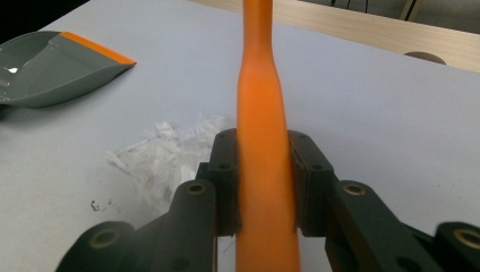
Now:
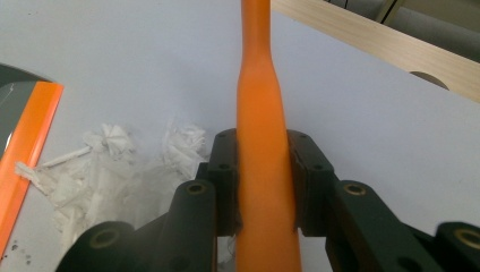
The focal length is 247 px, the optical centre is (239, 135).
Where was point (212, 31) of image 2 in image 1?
[229, 46]
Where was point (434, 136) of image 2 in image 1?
[420, 103]
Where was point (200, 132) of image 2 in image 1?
[224, 120]
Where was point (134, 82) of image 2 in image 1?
[174, 91]
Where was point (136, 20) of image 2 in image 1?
[171, 47]
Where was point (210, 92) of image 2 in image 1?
[229, 92]
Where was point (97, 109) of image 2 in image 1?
[151, 113]
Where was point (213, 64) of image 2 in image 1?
[231, 71]
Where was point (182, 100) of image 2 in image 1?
[209, 100]
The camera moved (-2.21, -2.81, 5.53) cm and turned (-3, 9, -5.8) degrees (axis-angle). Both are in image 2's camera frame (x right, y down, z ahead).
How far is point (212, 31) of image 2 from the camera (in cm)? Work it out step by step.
Match in image 1: (229, 46)
Lens distortion: small
With the camera's turn undone = (229, 46) rotated by (3, -9, 5.8) degrees = (199, 27)
Shift in x = 199 − 212 = -13 px
Pixels from centre = 199 − 239 = -40 px
Depth = (focal length × move right − pixels from centre × move ahead) ÷ shift = (247 × (-2.21) − (-40) × 5.53) ÷ (-13) = (-545.87 − (-221.2)) ÷ (-13) = -324.67 ÷ (-13) = 25.0 cm
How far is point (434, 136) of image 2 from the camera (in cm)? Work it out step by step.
Match in image 1: (420, 103)
Lens distortion: small
With the camera's turn undone = (420, 103) rotated by (3, -9, 5.8) degrees = (370, 108)
Shift in x = 370 − 434 = -64 px
Pixels from centre = 370 − 239 = 131 px
Depth = (focal length × move right − pixels from centre × move ahead) ÷ shift = (247 × (-2.21) − 131 × 5.53) ÷ (-64) = (-545.87 − 724.43) ÷ (-64) = -1270.3 ÷ (-64) = 19.8 cm
